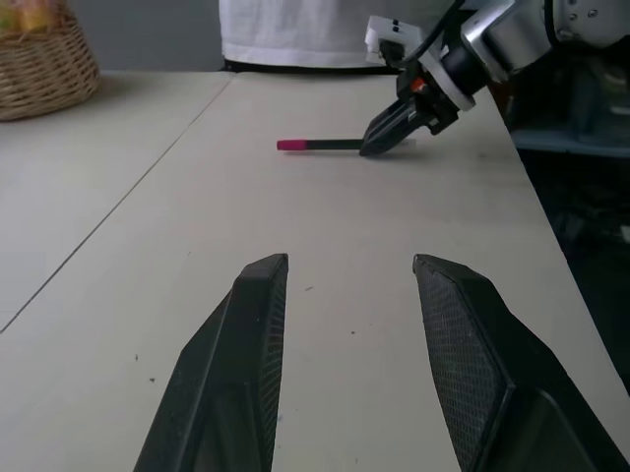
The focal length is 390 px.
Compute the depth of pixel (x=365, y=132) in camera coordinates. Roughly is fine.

39 centimetres

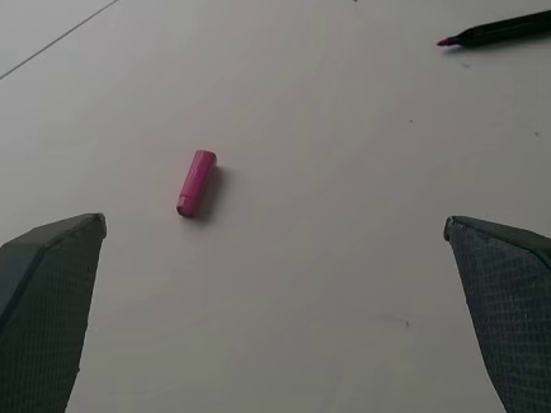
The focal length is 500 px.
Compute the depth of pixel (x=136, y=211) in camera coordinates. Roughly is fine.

22 centimetres

